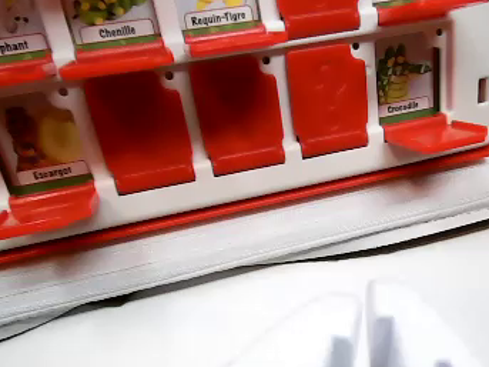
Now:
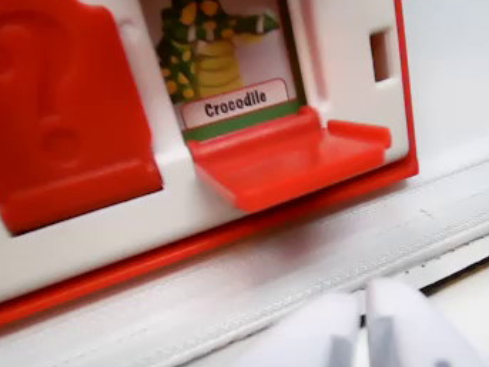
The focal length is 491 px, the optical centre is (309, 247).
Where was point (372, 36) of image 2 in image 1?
[480, 79]
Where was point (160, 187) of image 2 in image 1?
[366, 145]
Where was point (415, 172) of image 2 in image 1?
out of view
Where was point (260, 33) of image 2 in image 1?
[421, 73]
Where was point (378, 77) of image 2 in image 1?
[479, 101]
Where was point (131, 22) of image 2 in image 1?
[370, 66]
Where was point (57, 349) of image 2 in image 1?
[305, 217]
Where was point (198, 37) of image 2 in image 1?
[392, 73]
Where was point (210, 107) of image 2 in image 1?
[390, 108]
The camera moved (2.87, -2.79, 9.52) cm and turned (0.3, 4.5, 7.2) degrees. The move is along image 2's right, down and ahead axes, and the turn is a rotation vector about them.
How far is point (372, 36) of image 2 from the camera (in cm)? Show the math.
Same point in image 1: (480, 79)
Lens distortion: small
Without the rotation = (480, 79) rotated by (-0.3, -4.5, -7.2) degrees = (416, 68)
Shift in x = 416 - 372 = 44 px
Pixels from centre = 416 - 309 = 107 px
Depth = (focal length · move right - pixels from centre · move ahead) / shift = (491 · 2.87 - 107 · 9.52) / 44 = (1409.17 - 1018.64) / 44 = 390.53 / 44 = 8.9 cm
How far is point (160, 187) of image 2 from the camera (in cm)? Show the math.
Same point in image 1: (366, 145)
Lens distortion: small
Without the rotation = (366, 145) rotated by (-0.3, -4.5, -7.2) degrees = (314, 144)
Shift in x = 314 - 160 = 154 px
Pixels from centre = 314 - 309 = 5 px
Depth = (focal length · move right - pixels from centre · move ahead) / shift = (491 · 2.87 - 5 · 9.52) / 154 = (1409.17 - 47.6) / 154 = 1361.57 / 154 = 8.8 cm
